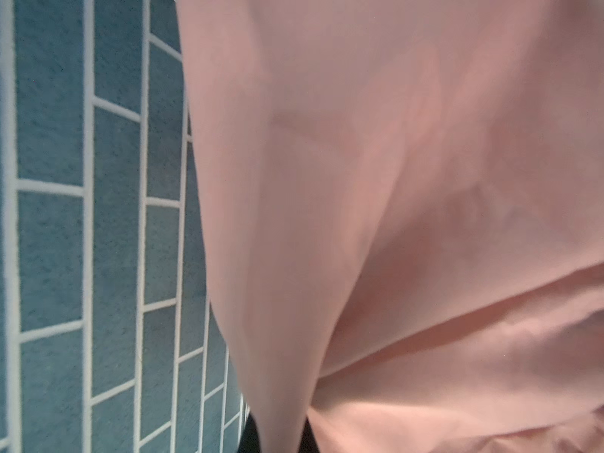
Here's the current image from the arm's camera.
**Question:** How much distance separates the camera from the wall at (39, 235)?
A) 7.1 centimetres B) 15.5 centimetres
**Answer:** B) 15.5 centimetres

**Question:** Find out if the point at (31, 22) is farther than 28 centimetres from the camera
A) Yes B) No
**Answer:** B) No

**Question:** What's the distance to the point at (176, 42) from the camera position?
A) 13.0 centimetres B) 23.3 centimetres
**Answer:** B) 23.3 centimetres

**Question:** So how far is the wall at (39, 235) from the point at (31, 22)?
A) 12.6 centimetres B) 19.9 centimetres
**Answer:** A) 12.6 centimetres

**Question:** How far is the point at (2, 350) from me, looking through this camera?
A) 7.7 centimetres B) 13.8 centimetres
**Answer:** B) 13.8 centimetres

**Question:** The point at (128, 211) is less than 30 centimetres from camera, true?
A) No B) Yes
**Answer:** B) Yes

